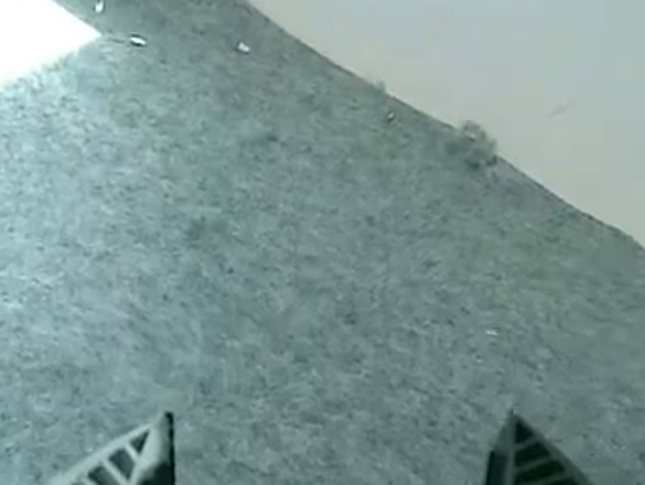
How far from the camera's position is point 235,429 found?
26.8 cm

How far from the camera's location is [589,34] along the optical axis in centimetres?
49.0

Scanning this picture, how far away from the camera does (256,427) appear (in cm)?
27.1

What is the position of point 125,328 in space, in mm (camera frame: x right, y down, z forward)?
(-67, 29, 285)

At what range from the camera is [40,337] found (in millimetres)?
273

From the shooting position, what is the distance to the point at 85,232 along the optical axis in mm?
311

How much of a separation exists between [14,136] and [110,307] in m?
0.09

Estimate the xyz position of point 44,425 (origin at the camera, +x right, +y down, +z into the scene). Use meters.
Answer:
(-0.084, 0.056, 0.250)

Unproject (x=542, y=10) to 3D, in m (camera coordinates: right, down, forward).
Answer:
(0.123, -0.130, 0.501)

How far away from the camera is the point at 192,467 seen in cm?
25.7

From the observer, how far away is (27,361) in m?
0.26

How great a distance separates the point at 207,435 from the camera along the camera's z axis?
26.4 centimetres

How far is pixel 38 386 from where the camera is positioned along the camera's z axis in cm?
25.9
